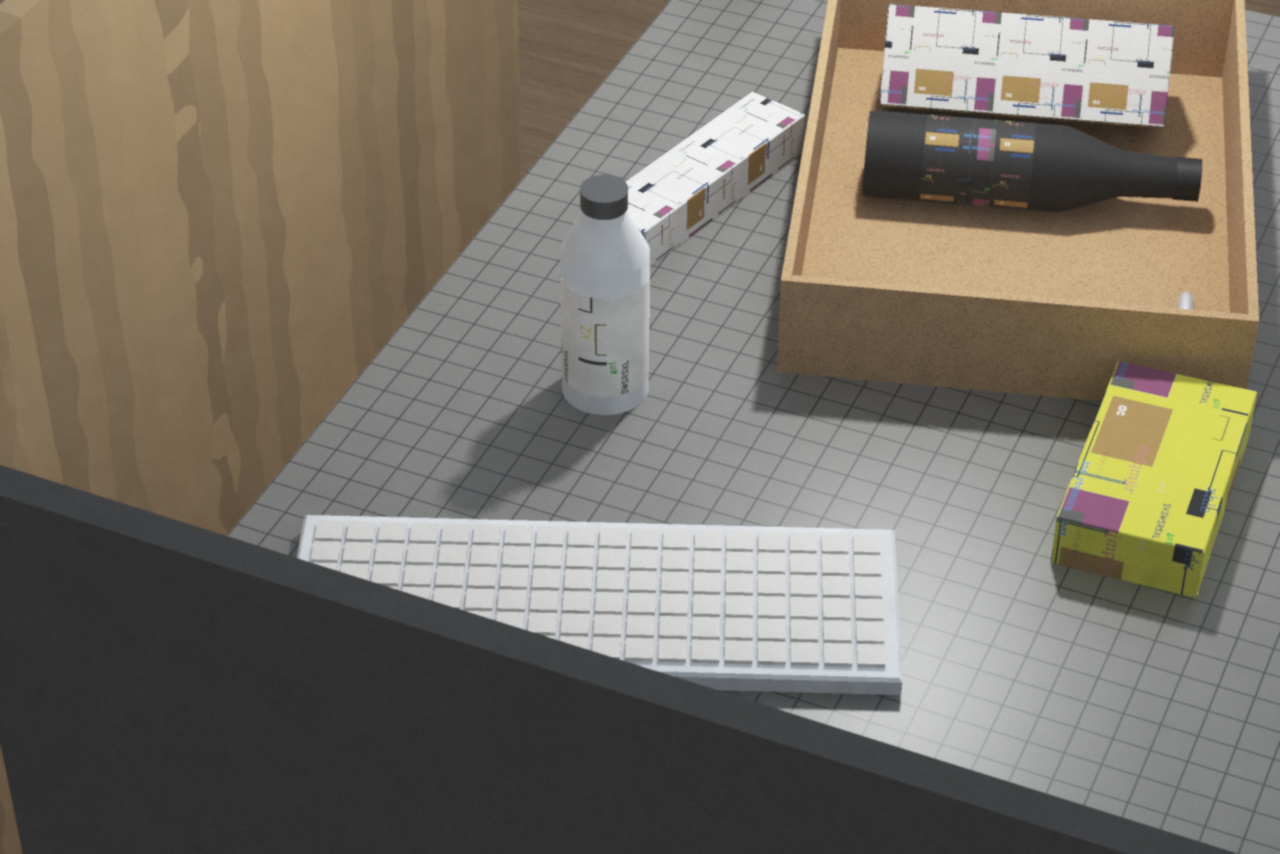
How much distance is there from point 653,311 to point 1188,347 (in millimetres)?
356

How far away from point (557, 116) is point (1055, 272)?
63.17 inches

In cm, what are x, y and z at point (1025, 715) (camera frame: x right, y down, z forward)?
(21.9, 16.4, 161.5)

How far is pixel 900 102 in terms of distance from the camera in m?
2.024

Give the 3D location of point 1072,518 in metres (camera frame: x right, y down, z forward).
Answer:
(0.257, 0.054, 1.688)

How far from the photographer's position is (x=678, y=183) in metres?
1.959

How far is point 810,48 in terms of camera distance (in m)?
2.156

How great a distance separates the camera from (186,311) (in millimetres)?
2086

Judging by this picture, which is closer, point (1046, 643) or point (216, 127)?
point (1046, 643)

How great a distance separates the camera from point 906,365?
183.6 centimetres

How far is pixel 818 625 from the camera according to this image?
165.1cm

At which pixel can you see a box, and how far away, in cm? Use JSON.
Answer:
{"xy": [713, 171], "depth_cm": 197.0}

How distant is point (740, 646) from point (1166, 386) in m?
0.347

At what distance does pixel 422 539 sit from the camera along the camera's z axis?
1.703 meters

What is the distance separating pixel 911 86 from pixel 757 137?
0.119m

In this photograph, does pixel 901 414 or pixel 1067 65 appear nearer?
pixel 901 414

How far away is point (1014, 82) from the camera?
2014 mm
